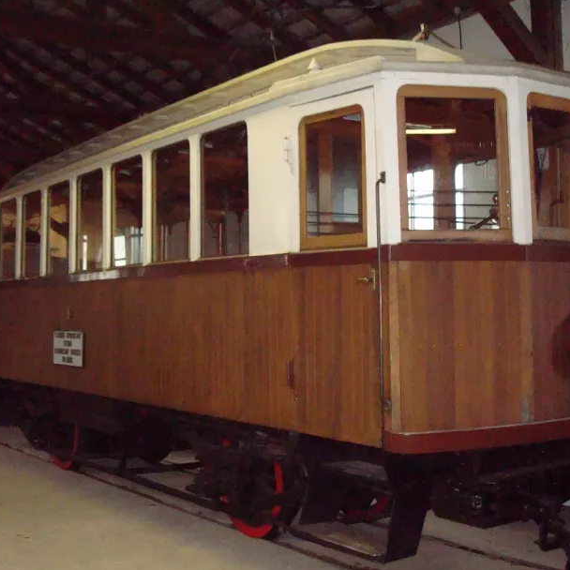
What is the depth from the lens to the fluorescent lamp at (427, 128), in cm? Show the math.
Edges: (405, 128), (456, 131)
Real size parallel to the image plane ≈ 27.4 cm
Apparent size = √((456 - 405)² + (131 - 128)²) = 51 px
Focal length ≈ 800 px
Distance from the camera = focal length · real size / apparent size = 800 · 27.4 / 51 = 429.8 cm
